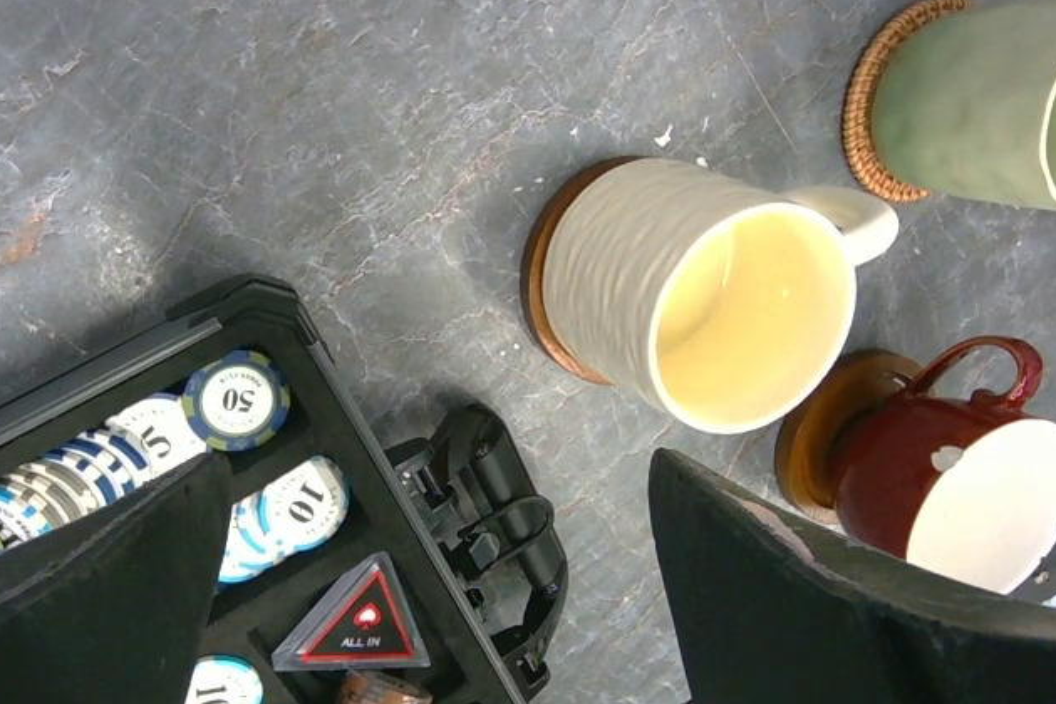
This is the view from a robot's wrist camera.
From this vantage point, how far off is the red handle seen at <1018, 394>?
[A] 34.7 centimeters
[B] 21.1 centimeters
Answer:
A
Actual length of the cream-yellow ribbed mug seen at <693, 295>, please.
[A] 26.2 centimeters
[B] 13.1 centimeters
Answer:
B
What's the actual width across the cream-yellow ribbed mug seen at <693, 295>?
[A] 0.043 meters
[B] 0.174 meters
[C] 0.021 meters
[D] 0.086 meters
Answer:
D
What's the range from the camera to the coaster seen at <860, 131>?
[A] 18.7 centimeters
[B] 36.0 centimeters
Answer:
B
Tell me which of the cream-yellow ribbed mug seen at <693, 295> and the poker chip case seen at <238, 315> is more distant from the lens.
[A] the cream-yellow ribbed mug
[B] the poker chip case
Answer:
A
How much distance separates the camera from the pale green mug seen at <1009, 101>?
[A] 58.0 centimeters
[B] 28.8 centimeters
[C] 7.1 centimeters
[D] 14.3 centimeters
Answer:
B
